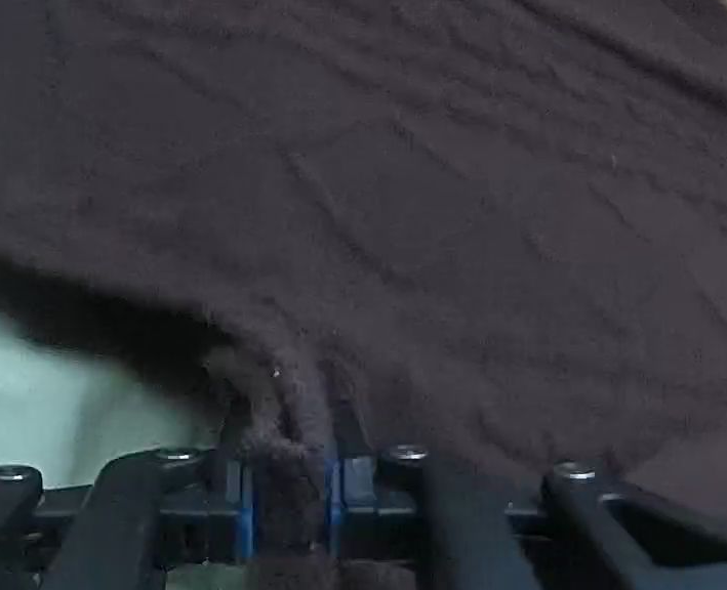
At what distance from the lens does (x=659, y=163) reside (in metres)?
0.424

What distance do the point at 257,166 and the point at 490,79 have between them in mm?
152

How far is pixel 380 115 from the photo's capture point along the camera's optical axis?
33.1cm

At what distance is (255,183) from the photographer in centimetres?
28.1

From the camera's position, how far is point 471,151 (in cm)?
34.9

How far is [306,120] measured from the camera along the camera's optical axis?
1.010 ft

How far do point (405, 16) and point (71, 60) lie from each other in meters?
0.168

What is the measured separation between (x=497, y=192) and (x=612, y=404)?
10.8 centimetres

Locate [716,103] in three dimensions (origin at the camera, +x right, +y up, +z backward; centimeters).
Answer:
(25.5, 13.2, -49.8)

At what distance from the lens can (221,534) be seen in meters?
0.104

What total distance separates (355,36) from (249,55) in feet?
0.195

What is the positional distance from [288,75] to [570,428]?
188 mm

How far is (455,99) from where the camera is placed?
0.358 m

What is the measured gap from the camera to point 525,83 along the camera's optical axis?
0.391 metres

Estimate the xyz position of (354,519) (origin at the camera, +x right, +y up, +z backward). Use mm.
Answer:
(-1, -33, -108)

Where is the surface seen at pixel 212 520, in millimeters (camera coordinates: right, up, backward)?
(-21, -32, -103)

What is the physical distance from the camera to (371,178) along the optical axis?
0.311 metres

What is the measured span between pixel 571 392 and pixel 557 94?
0.575 ft
